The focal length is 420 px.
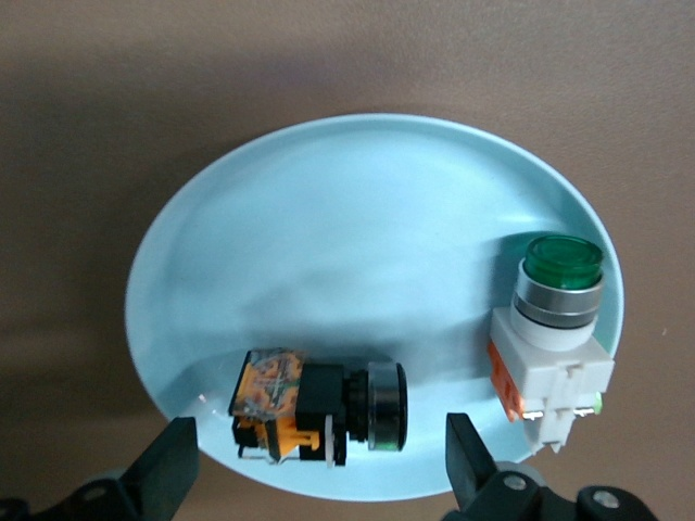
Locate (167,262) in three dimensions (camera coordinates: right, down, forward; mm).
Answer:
(-66, -1, 152)

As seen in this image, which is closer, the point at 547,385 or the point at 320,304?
the point at 547,385

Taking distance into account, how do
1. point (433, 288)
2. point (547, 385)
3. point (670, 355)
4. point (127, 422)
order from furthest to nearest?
1. point (127, 422)
2. point (670, 355)
3. point (433, 288)
4. point (547, 385)

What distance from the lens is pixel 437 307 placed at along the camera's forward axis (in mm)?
170

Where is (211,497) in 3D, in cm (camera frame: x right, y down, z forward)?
(-8.0, 13.3, 23.9)

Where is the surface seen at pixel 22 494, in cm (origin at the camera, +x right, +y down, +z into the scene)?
(-18.4, 12.9, 23.5)

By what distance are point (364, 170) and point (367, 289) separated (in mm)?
48

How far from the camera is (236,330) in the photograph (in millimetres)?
174

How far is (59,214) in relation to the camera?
5.92 inches

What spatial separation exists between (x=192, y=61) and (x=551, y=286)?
5.14 inches

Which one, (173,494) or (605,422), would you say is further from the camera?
(605,422)

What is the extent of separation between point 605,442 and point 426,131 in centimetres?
19.3

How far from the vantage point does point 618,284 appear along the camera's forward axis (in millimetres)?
143

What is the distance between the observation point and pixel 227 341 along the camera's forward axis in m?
0.176

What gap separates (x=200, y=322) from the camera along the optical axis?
0.559 feet

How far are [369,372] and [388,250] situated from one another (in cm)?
5.1

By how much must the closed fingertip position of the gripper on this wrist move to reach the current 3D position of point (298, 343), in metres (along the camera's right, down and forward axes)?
(-0.012, -0.029, 0.015)

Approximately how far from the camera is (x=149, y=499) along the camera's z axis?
114 mm

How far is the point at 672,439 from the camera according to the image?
21.4 centimetres

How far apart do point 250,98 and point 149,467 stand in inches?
4.42

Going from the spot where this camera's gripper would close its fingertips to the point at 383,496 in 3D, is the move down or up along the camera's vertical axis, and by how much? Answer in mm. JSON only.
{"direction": "down", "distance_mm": 53}

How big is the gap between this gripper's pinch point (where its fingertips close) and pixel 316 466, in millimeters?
60

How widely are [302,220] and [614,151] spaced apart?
0.108 m

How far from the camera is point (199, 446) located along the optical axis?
18.8cm

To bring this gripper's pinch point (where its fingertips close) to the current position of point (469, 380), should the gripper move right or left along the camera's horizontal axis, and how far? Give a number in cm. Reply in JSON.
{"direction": "right", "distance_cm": 6.4}

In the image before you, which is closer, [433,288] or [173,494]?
[173,494]

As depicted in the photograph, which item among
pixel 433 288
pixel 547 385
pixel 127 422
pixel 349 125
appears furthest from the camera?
pixel 127 422
